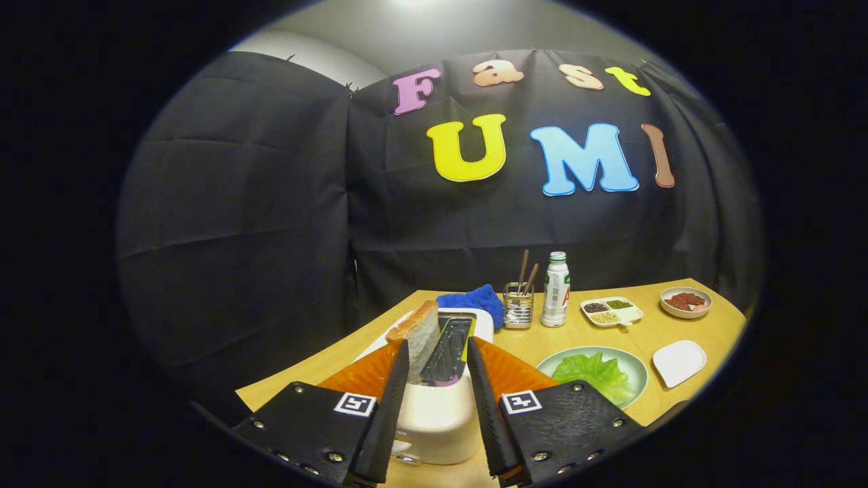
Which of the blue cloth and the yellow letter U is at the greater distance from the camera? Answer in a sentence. Out of the blue cloth and the yellow letter U, the one further from the camera is the yellow letter U.
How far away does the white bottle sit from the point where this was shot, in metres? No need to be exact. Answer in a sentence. Relative to the camera, the white bottle sits at a depth of 0.44 m.
